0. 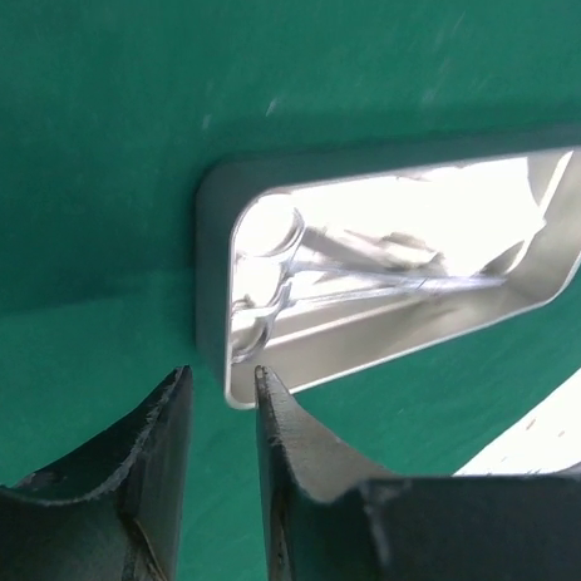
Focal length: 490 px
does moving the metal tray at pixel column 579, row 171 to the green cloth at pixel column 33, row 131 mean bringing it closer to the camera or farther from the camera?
closer

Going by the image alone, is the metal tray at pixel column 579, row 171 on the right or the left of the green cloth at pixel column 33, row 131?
right

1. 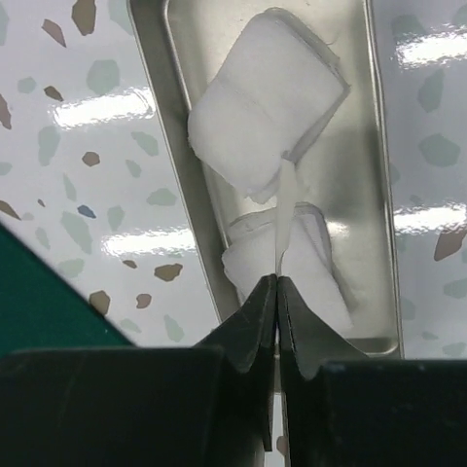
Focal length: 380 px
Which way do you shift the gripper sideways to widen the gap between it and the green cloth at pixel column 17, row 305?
right

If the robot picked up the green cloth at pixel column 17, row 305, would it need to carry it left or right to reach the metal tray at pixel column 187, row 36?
right

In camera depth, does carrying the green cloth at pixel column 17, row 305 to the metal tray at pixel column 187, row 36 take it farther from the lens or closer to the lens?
closer

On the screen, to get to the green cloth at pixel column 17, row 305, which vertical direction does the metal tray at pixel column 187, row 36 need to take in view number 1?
down

